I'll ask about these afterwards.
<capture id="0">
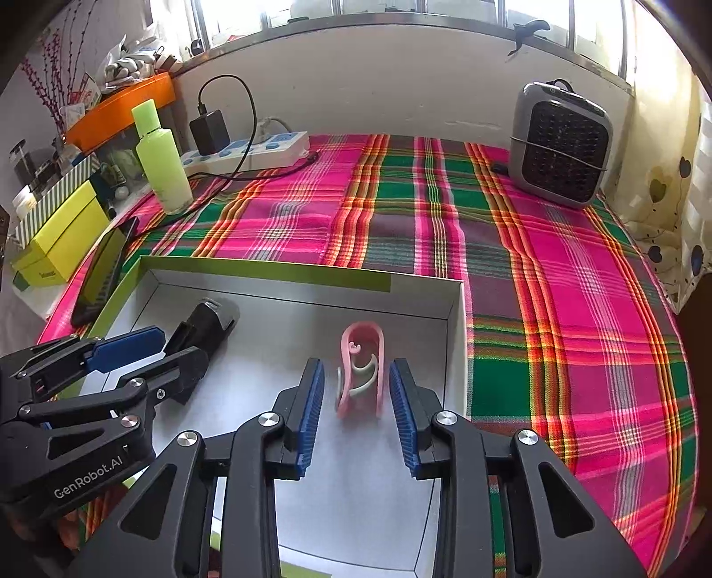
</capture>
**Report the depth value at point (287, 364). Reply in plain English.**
It's 15.0 centimeters away.

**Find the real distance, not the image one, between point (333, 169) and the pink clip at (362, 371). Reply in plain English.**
I get 25.6 centimeters.

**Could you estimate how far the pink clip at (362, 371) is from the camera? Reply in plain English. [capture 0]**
It's 13.2 centimeters away.

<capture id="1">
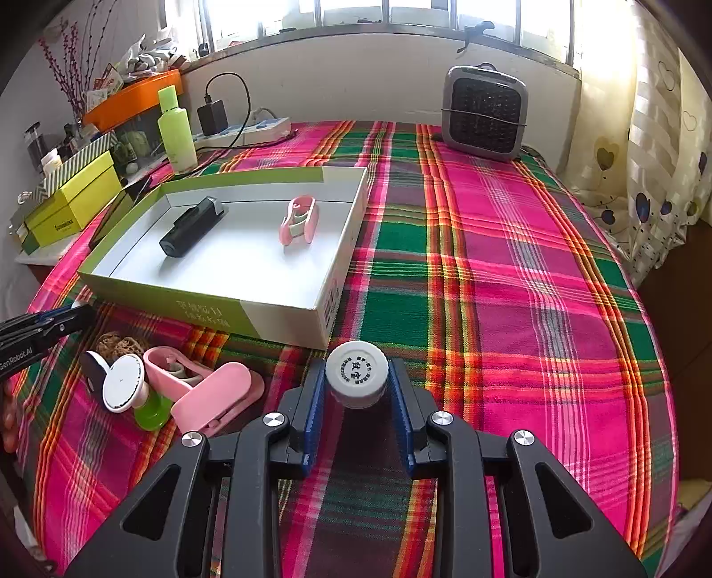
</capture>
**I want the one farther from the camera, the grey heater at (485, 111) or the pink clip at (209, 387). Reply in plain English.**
The grey heater, I'd say.

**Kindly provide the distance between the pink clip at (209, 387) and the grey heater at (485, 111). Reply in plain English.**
About 40.6 centimeters.

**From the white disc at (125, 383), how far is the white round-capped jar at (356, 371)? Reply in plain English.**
Straight line: 11.7 centimeters.

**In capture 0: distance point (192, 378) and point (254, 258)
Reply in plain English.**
Best guess: 11.3 centimeters.

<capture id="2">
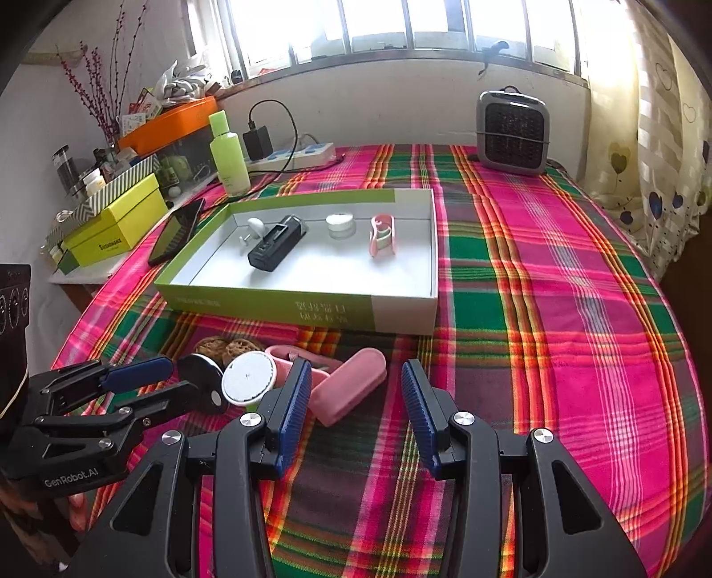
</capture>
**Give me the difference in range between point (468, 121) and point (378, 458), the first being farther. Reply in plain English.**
Roughly 36.4 centimeters farther from the camera.

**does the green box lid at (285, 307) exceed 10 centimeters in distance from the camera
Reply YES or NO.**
YES

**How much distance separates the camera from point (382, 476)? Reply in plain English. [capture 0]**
It's 10.9 centimeters away.

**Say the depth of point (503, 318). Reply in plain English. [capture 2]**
The camera is 17.2 centimeters from point (503, 318).

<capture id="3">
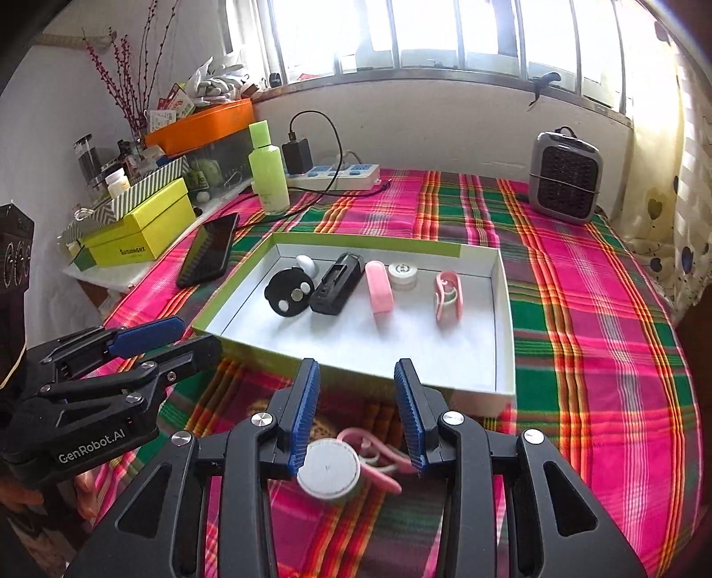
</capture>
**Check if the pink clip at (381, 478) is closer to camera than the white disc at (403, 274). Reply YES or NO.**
YES

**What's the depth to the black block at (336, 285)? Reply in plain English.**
I'd say 24.0 centimeters.

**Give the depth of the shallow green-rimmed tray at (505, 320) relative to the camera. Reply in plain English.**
It's about 17.9 centimeters away.

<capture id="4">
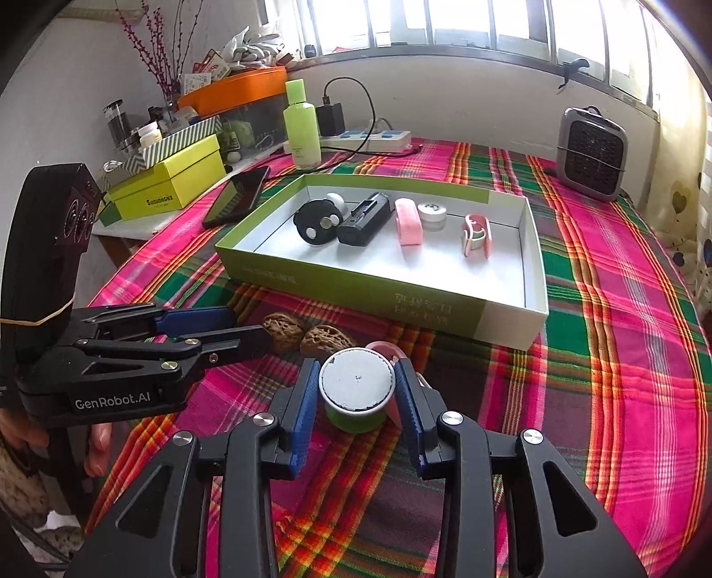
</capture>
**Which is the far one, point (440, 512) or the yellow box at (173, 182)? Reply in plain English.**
The yellow box at (173, 182) lies farther out.

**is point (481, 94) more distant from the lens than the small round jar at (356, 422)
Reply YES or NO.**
YES

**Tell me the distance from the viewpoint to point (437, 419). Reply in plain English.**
The depth is 7.8 centimeters.

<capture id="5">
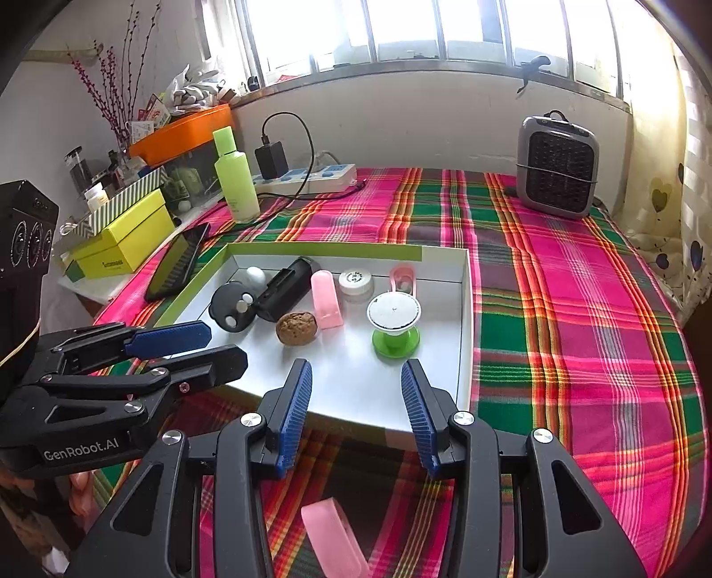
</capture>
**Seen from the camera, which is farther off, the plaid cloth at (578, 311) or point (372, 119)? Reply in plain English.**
That would be point (372, 119).

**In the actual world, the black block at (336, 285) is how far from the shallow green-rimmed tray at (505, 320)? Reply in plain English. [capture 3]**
Somewhere around 14.3 centimeters.

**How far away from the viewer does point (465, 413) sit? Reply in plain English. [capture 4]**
Approximately 12.7 centimeters.

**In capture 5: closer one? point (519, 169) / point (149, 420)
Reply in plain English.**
That would be point (149, 420).

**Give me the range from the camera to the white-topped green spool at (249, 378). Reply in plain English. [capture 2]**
About 13.4 centimeters.

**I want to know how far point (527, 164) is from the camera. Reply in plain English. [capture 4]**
Its depth is about 37.1 centimeters.

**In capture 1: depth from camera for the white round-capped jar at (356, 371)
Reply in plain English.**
Looks like 11.3 centimeters.

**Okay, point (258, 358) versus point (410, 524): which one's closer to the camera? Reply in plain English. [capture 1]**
Point (410, 524) is nearer the lens.

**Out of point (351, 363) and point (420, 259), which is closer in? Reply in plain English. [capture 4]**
Point (351, 363) is nearer.

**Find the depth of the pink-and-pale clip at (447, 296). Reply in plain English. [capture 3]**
Estimated at 22.1 centimeters.

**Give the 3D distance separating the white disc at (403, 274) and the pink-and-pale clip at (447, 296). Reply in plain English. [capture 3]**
~4.4 centimeters

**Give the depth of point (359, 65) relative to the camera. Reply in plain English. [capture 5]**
Looks like 41.4 centimeters.

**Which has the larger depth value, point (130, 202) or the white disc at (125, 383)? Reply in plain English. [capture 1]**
Point (130, 202) is further away.

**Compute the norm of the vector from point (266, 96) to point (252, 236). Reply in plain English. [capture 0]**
They're about 38.8 centimeters apart.

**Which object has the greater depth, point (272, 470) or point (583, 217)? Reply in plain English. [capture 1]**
Point (583, 217) is deeper.

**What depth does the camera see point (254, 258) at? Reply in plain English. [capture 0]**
Estimated at 20.8 centimeters.

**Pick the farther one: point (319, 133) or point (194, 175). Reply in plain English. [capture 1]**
That would be point (319, 133).

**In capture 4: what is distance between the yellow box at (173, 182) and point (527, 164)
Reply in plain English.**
Best guess: 61.9 centimeters.

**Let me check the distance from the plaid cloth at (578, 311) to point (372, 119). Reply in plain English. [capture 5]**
About 52.5 centimeters, straight-line.

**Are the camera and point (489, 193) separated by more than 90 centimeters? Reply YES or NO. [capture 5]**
NO

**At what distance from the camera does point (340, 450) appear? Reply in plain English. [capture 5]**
Its depth is about 14.1 centimeters.

